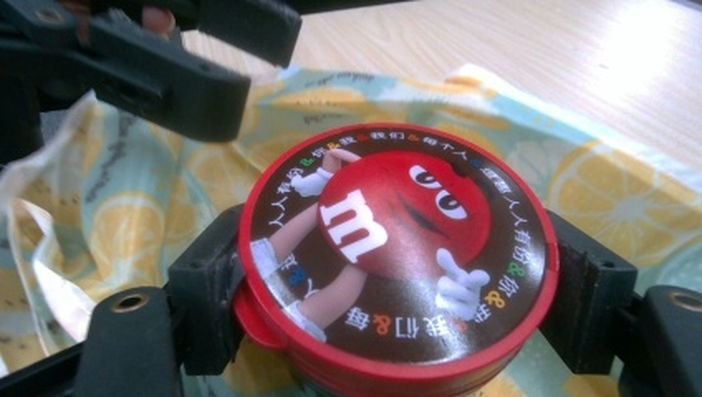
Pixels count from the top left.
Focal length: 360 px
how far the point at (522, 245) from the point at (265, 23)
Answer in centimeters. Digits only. 13.5
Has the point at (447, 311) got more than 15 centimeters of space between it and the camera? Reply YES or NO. NO
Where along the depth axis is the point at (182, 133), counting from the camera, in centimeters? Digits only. 11.0
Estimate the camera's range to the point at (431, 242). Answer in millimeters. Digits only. 72
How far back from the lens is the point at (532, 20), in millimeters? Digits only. 357
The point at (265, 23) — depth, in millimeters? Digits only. 152
